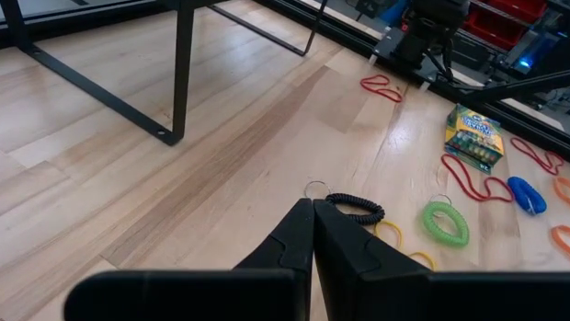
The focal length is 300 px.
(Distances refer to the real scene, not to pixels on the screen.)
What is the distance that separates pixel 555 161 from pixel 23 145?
716 millimetres

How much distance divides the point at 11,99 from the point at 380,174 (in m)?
0.368

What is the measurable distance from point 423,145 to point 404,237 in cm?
17.4

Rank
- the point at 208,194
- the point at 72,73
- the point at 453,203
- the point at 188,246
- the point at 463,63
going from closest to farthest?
the point at 188,246 → the point at 208,194 → the point at 72,73 → the point at 453,203 → the point at 463,63

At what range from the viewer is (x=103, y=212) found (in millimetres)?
217

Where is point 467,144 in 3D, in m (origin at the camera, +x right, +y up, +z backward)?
(0.258, 0.022, -0.416)

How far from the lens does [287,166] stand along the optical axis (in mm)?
305

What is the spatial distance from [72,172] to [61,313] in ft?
0.353

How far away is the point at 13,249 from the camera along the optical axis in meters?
0.184

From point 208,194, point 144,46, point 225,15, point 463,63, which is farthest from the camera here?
point 463,63

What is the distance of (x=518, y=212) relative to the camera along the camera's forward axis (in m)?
0.366

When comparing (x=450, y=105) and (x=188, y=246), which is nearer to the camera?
(x=188, y=246)

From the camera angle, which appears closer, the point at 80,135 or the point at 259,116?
the point at 80,135

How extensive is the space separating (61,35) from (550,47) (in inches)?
155.63

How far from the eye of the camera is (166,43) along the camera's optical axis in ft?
1.331

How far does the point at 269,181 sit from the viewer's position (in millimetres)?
284

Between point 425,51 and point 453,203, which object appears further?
point 425,51

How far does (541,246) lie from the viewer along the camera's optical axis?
333 mm

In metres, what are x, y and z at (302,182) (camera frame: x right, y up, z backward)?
(0.018, -0.022, -0.296)

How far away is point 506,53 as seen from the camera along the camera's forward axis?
3.283 m

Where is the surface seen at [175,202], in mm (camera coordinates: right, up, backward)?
(-89, -34, -240)

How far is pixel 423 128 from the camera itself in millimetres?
444

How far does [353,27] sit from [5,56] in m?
0.560
